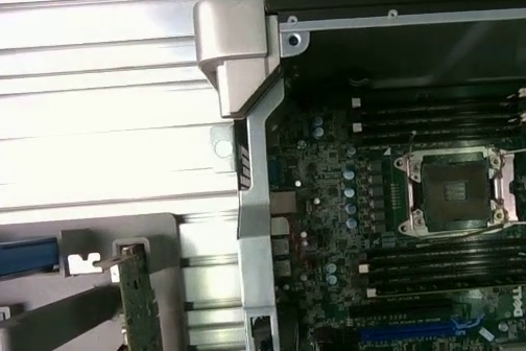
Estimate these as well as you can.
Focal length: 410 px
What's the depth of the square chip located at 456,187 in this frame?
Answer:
roughly 35.4cm
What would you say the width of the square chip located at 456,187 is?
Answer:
roughly 5.7cm
